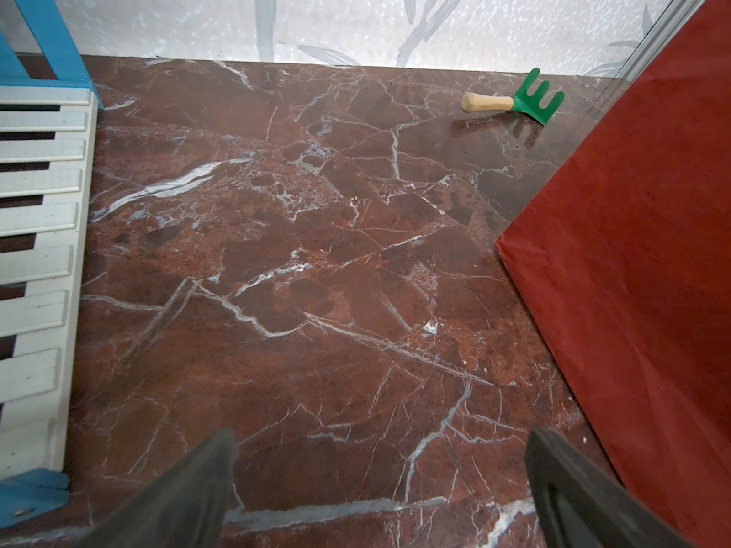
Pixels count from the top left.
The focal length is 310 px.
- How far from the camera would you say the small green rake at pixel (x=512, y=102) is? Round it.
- 43 centimetres
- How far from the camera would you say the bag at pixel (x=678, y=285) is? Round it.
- 16 centimetres
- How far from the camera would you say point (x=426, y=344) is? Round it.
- 22 centimetres
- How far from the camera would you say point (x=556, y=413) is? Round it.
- 21 centimetres
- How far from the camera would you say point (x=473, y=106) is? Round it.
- 39 centimetres
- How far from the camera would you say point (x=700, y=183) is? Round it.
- 14 centimetres
